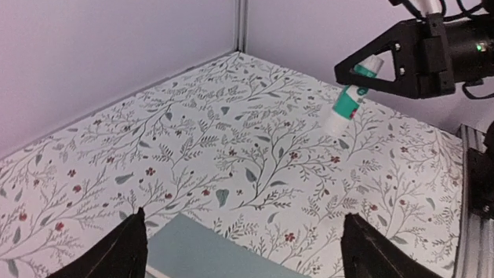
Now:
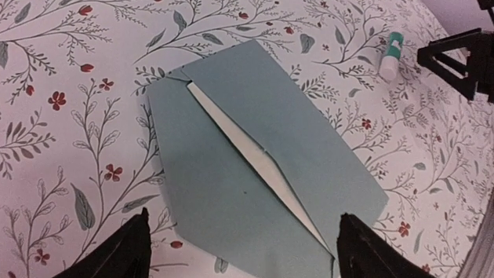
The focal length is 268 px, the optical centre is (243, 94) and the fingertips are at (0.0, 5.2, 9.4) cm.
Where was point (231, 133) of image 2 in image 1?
out of view
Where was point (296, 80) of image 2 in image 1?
[219, 231]
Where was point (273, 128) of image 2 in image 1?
[205, 275]
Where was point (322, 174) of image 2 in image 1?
out of view
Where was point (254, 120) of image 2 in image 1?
[192, 274]
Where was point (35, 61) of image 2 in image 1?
[38, 271]
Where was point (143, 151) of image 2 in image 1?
out of view
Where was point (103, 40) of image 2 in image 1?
[78, 247]
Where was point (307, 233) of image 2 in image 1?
out of view
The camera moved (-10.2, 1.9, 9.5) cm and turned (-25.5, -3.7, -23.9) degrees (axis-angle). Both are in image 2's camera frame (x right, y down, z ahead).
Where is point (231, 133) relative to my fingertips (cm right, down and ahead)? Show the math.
Match in image 1: out of view, so can't triangulate
Depth ≈ 21.0 cm
Right of the camera = (x − centre x) × depth / focal length = (231 − 243) × 21.0 / 268 = -0.9 cm
Down from the camera = (y − centre y) × depth / focal length = (133 − 94) × 21.0 / 268 = 3.1 cm
From the fingertips = (right, down, depth) − fingertips = (-0.9, 3.1, 21.0) − (0.0, 5.2, 9.4) = (-0.9, -2.1, 11.6) cm
Is that point where the fingertips would close? no
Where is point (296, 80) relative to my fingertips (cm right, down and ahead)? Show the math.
Match in image 1: (219, 231)
Lens distortion: too large to triangulate
Depth ≈ 26.8 cm
Right of the camera = (x − centre x) × depth / focal length = (296 − 243) × 26.8 / 268 = 5.3 cm
Down from the camera = (y − centre y) × depth / focal length = (80 − 94) × 26.8 / 268 = -1.4 cm
From the fingertips = (right, down, depth) − fingertips = (5.3, -1.4, 26.8) − (0.0, 5.2, 9.4) = (5.3, -6.6, 17.4) cm
Is that point where the fingertips would close? no
